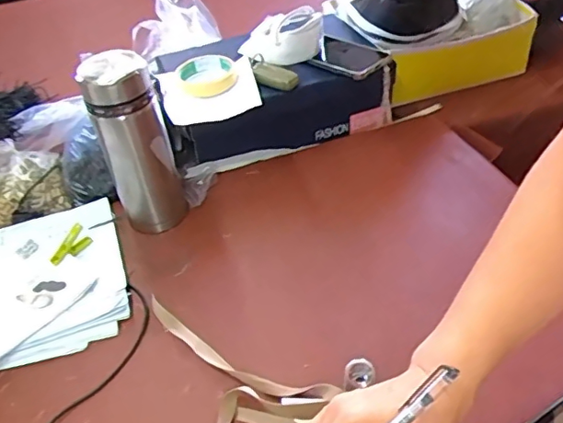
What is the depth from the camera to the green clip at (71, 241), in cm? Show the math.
Edges: (53, 264), (86, 235)
Real size across the view ≈ 5.6 cm
Size in pixels = √((86 − 53)² + (264 − 235)²) = 44 px
Focal length ≈ 540 px
Depth = focal length × real size ÷ size in pixels = 540 × 5.6 ÷ 44 = 68.7 cm
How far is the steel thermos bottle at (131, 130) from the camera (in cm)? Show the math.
Edges: (103, 51), (169, 230)
Real size across the view ≈ 24.1 cm
Size in pixels = √((169 − 103)² + (230 − 51)²) = 191 px
Depth = focal length × real size ÷ size in pixels = 540 × 24.1 ÷ 191 = 68.1 cm
